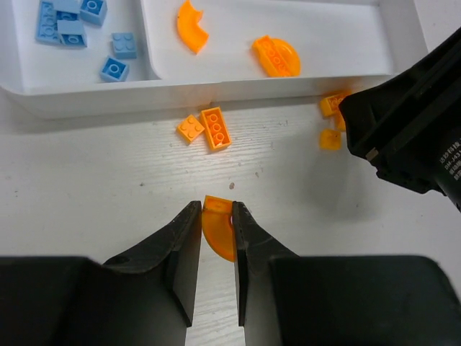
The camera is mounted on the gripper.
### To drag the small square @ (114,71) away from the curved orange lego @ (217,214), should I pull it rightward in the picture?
No

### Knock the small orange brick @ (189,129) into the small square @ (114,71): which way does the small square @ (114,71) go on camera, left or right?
Left

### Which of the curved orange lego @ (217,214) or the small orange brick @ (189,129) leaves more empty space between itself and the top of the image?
The curved orange lego

